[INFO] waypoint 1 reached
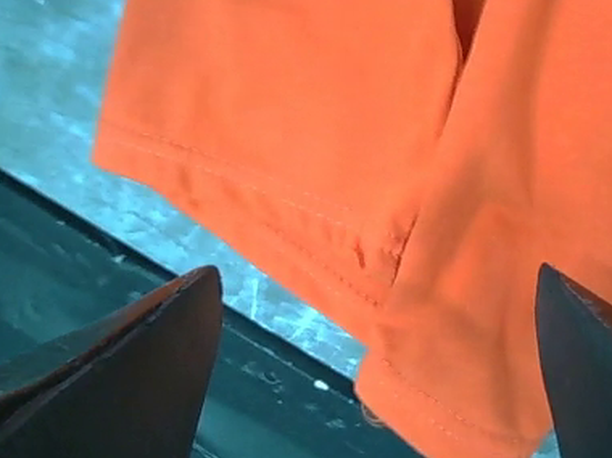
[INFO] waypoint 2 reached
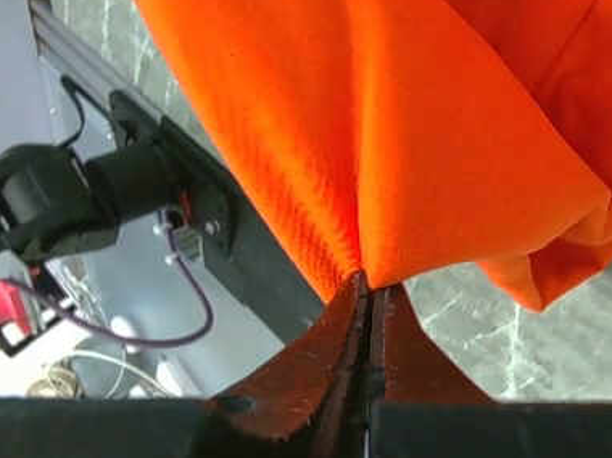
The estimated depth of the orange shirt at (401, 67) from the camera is 16.4 centimetres.
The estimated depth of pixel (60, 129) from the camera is 83.8 centimetres.
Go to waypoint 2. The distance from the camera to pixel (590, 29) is 21.2 centimetres.
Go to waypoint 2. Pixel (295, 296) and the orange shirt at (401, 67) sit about 34.3 centimetres from each other.
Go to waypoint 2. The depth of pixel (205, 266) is 61.7 centimetres.
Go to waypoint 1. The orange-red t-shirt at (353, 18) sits 21.0 centimetres from the camera.
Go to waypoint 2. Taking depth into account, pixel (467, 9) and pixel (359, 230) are 15.8 centimetres apart.
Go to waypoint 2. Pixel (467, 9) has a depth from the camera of 26.2 centimetres.
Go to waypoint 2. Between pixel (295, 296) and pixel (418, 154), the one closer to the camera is pixel (418, 154).
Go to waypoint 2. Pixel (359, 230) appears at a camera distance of 14.9 centimetres.
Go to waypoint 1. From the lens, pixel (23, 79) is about 28.6 centimetres away.
